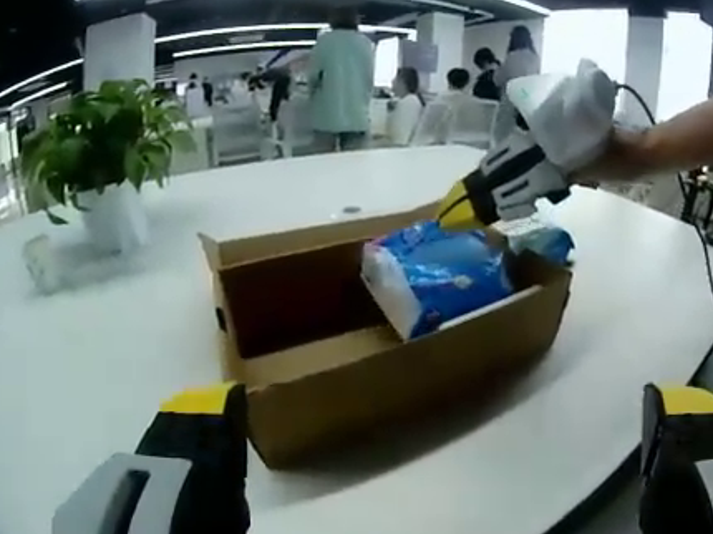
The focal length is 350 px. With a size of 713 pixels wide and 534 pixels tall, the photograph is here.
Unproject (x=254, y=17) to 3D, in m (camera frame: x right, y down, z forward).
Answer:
(-2.173, -4.383, 5.072)

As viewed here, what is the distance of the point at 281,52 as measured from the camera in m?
5.80

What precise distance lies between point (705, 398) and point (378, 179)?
85.9 cm

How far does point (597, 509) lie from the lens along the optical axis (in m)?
0.16

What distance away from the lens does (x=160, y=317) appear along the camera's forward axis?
0.40 m

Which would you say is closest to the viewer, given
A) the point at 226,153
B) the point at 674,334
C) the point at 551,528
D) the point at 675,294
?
the point at 551,528

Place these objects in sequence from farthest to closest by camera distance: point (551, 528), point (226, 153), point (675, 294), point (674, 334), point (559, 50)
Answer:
point (559, 50) > point (226, 153) > point (675, 294) > point (674, 334) > point (551, 528)

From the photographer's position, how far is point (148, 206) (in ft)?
2.61

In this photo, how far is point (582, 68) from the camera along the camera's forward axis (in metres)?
0.18

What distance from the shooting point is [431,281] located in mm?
288

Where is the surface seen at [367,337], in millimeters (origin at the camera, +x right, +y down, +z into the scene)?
(9, 72, 358)

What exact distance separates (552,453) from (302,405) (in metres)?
0.19

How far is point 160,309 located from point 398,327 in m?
0.32

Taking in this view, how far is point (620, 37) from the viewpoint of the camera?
10.195 ft

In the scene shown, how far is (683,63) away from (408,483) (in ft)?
17.78

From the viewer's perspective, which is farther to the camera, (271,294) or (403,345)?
(271,294)

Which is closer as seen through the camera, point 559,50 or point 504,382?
point 504,382

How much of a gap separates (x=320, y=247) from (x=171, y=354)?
0.21m

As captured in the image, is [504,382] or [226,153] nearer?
[504,382]

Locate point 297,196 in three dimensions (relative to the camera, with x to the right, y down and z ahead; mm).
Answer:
(-137, -155, 779)

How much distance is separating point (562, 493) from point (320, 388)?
0.604ft

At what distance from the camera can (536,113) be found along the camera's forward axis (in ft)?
0.66

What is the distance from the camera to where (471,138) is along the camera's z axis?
2958 millimetres
